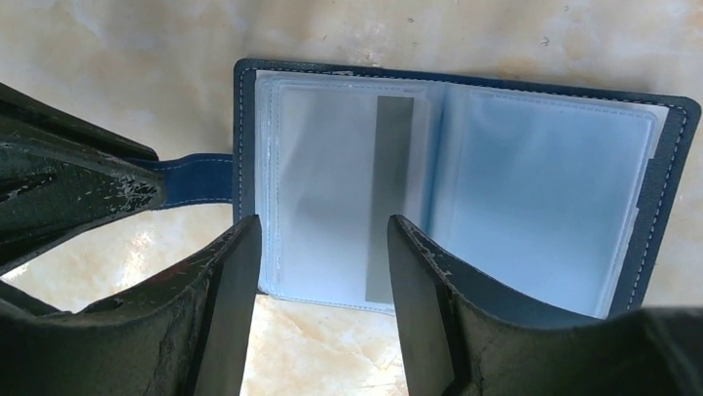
If something struck the card holder @ [528, 169] on its right as seen in the photo, would the card holder @ [528, 169] move toward the middle or the edge of the frame?
Answer: The middle.
Of the left or right border of the picture, which does the short navy strap @ [196, 174] sit away from?
Answer: Right.
Compared with panning left, does panning the camera right carry more or less chance of the short navy strap @ [196, 174] blocking the middle of the view?
Answer: Less.
